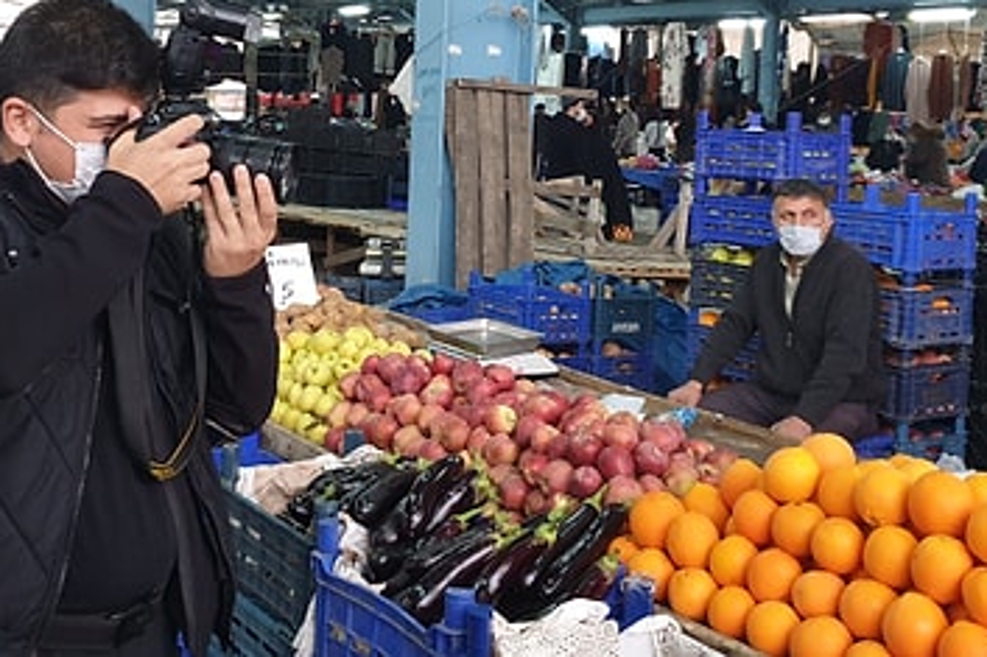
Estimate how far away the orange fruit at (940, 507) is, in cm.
227.3
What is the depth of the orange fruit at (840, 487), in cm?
247.1
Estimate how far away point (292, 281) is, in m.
5.109
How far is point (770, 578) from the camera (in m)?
2.408
